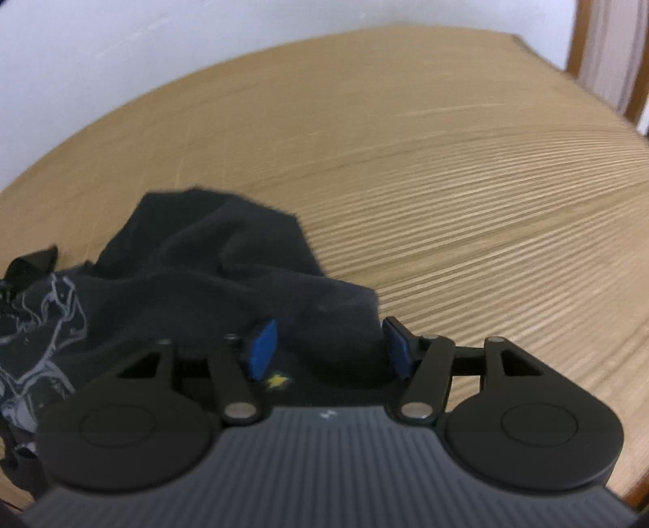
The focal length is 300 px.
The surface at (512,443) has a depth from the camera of 0.046 meters.
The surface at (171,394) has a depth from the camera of 0.062 meters.
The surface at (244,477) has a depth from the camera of 0.042 meters.
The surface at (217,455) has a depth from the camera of 0.047 meters.
